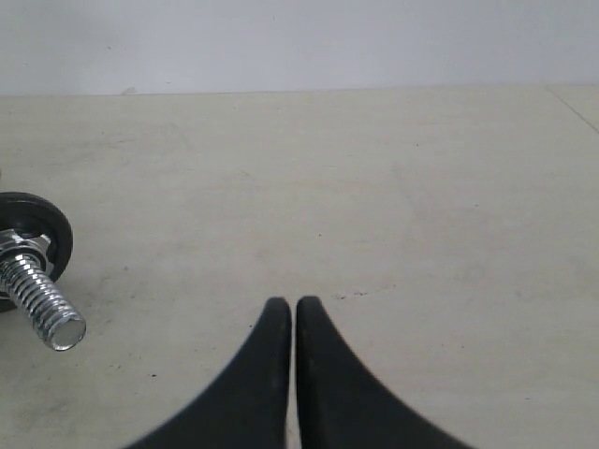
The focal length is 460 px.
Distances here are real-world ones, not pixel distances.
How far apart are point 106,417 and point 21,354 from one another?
85 mm

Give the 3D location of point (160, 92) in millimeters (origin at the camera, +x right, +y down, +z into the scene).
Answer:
(-199, -161, 669)

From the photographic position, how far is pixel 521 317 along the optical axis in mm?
333

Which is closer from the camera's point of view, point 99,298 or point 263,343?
point 263,343

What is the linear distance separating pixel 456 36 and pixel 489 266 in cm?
37.4

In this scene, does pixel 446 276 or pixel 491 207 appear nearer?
pixel 446 276

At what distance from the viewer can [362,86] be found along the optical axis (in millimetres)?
665

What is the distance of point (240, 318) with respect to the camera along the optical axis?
336 mm

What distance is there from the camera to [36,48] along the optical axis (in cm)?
62.7

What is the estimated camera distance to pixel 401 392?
0.288 metres

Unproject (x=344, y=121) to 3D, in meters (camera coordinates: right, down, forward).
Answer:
(0.060, -0.106, 0.589)

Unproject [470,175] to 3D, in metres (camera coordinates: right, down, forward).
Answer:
(0.179, -0.030, 0.483)

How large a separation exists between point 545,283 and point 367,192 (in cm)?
17.5

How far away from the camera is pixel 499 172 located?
48.7 centimetres

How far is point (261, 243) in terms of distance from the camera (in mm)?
403

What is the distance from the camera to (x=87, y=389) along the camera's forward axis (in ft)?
0.964

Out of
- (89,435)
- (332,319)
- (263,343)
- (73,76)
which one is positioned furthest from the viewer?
(73,76)

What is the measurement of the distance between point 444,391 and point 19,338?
289mm

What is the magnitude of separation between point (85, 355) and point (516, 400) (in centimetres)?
27.8

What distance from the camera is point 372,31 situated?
617mm

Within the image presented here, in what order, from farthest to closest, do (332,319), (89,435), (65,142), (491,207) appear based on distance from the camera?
(65,142) > (491,207) > (332,319) > (89,435)

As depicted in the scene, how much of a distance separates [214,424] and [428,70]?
656 millimetres

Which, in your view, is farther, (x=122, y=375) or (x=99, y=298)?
(x=99, y=298)
